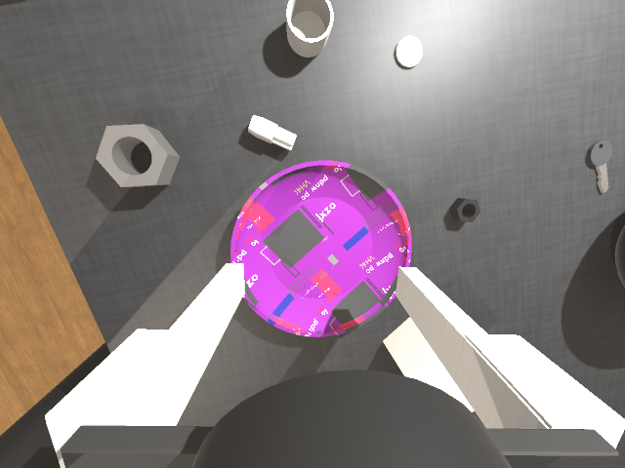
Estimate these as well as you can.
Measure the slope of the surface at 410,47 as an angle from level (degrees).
About 0 degrees.
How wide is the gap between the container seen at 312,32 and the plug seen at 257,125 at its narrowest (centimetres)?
About 5.2 cm.
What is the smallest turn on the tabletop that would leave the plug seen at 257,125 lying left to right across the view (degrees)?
About 23 degrees.
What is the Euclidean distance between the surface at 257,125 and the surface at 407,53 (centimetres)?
About 12.6 cm.
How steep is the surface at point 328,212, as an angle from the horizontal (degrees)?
About 0 degrees.
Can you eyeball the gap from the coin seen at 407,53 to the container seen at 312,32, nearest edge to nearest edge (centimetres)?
About 5.2 cm.
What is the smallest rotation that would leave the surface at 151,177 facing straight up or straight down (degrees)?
About 1 degree.
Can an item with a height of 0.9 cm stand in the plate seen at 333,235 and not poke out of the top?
Yes.
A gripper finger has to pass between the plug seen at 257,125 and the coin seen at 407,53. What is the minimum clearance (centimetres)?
About 9.6 cm.
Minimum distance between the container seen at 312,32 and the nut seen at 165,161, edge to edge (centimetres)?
About 11.2 cm.
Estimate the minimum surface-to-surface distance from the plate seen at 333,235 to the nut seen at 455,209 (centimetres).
About 4.7 cm.
